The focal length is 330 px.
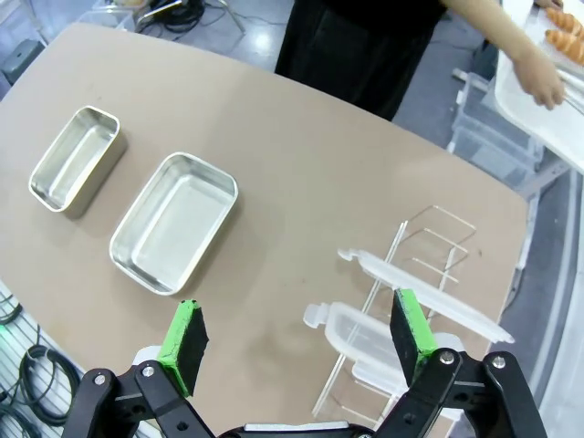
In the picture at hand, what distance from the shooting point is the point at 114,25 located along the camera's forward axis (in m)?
1.77

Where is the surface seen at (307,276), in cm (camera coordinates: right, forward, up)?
(2.2, 45.5, -6.9)

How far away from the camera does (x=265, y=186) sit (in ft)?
1.62

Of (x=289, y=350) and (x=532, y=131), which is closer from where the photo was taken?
(x=289, y=350)

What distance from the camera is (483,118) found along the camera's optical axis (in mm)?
1517

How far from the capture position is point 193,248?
18.37 inches

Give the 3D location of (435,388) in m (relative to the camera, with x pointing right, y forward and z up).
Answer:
(0.039, 0.077, -0.044)

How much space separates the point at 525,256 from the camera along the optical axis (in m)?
1.35

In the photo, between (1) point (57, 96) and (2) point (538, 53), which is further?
(1) point (57, 96)

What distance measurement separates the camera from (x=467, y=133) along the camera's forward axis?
1433mm

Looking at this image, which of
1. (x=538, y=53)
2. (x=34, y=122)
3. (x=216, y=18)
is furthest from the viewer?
(x=216, y=18)

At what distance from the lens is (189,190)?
1.624 ft

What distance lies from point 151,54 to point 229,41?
4.495 feet

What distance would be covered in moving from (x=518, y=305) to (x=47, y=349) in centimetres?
176.4

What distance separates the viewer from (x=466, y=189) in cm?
49.5

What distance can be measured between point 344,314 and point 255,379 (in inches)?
5.94

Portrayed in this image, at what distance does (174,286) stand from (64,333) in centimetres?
21.6

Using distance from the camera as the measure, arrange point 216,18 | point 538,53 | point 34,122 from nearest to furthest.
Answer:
point 538,53, point 34,122, point 216,18

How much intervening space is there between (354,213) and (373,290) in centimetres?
11.5

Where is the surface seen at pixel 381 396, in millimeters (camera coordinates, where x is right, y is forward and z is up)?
(122, 402, -231)

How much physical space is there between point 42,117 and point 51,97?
0.06 metres

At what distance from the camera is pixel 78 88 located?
0.57 metres

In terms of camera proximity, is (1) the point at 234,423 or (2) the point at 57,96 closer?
(1) the point at 234,423
